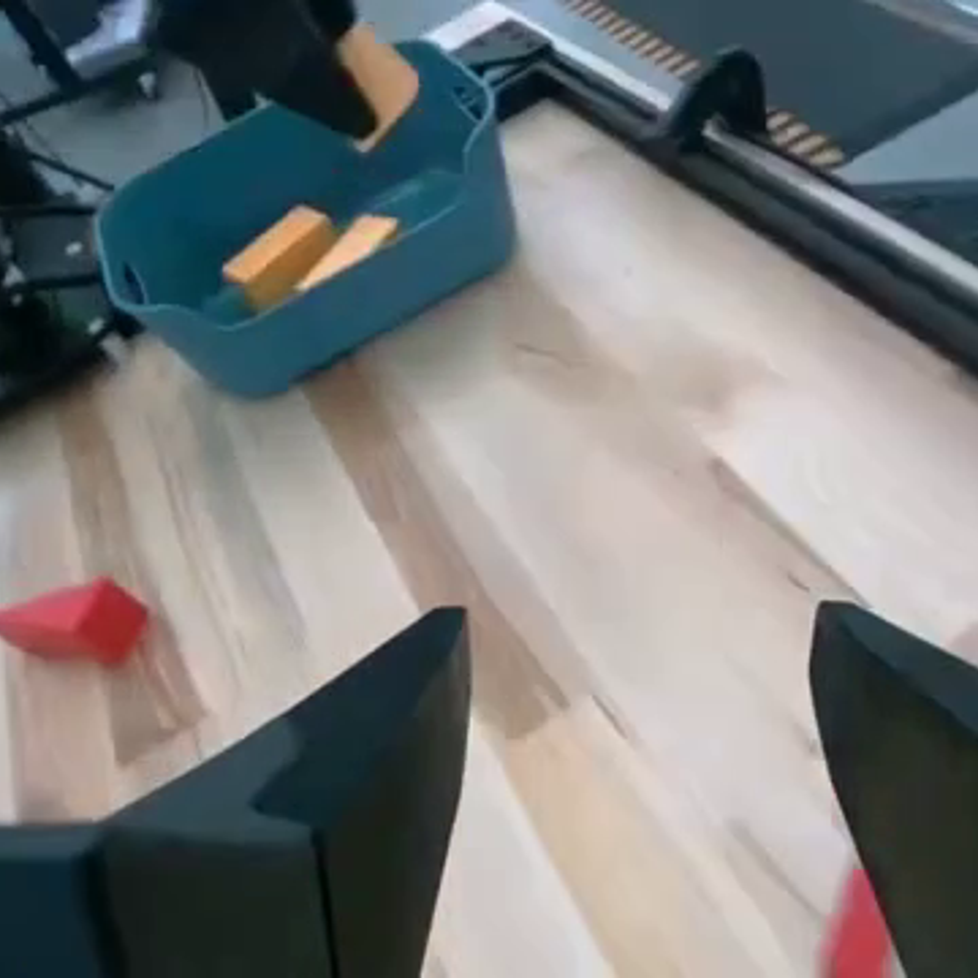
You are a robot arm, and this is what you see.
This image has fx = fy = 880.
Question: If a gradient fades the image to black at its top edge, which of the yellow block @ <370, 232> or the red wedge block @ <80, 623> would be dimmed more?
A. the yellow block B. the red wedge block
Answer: A. the yellow block

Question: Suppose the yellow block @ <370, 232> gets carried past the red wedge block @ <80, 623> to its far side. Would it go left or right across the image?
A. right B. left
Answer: B. left

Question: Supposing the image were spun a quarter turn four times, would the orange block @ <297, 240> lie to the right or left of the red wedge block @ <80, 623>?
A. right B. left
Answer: A. right

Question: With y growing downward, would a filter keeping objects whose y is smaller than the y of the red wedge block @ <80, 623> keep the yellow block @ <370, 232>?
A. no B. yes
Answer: B. yes

